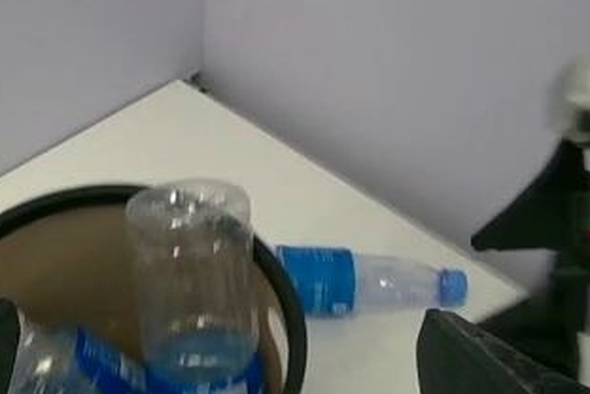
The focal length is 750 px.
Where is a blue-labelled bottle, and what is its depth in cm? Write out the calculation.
Pixel: (191, 226)
Endpoints: (143, 338), (258, 323)
Apparent size = sqrt((258 - 143)**2 + (338 - 323)**2) = 116 px
Real size ~ 6.2 cm
Distance = focal length * real size / apparent size = 750 * 6.2 / 116 = 40.1 cm
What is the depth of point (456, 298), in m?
0.698
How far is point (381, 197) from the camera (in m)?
0.867
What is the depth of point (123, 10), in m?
0.793
